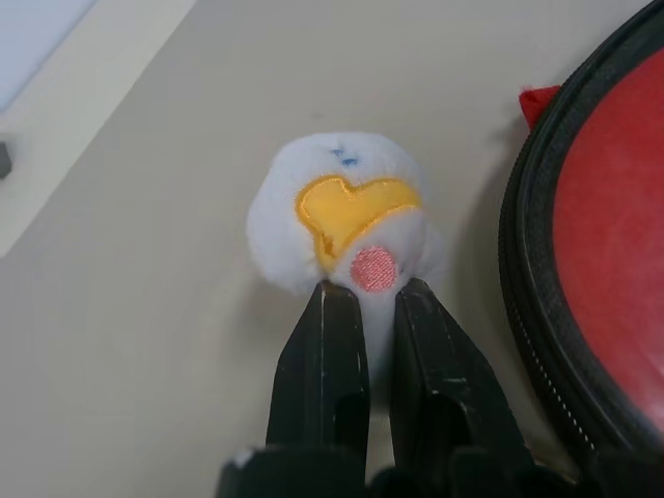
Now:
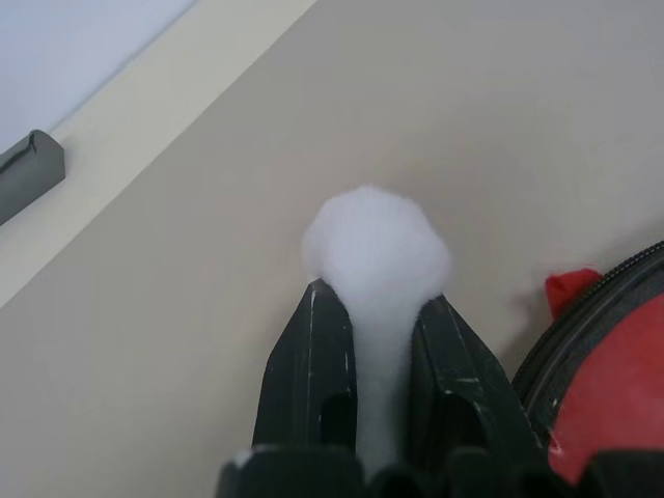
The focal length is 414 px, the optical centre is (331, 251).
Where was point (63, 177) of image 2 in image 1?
[10, 170]
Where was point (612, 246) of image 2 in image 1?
[571, 63]
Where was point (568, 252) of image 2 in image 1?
[531, 81]
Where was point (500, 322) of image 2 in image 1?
[481, 156]
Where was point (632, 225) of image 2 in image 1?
[585, 41]
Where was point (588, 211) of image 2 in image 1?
[542, 42]
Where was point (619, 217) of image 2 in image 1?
[572, 38]
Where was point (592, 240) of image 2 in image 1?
[551, 64]
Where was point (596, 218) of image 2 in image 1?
[550, 46]
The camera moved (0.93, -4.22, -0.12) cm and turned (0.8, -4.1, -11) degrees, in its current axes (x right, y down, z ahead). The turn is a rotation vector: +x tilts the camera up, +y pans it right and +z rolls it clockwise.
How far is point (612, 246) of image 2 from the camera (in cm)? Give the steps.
In image 1: (571, 63)
Lens distortion: small
Corrected for the turn = (571, 63) rotated by (-0.8, 4.1, 11) degrees = (644, 115)
Parallax in y = 115 - 246 = -131 px
Pixels from centre = 115 - 251 = -136 px
Depth = (focal length × move down - pixels from centre × move ahead) / parallax = (414 × (-4.22) - (-136) × (-0.12)) / (-131) = (-1747.08 - 16.32) / (-131) = -1763.4 / (-131) = 13.5 cm
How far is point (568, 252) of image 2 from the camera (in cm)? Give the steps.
In image 1: (531, 81)
Lens distortion: small
Corrected for the turn = (531, 81) rotated by (-0.8, 4.1, 11) degrees = (597, 126)
Parallax in y = 126 - 252 = -126 px
Pixels from centre = 126 - 251 = -125 px
Depth = (focal length × move down - pixels from centre × move ahead) / parallax = (414 × (-4.22) - (-125) × (-0.12)) / (-126) = (-1747.08 - 15) / (-126) = -1762.08 / (-126) = 14.0 cm
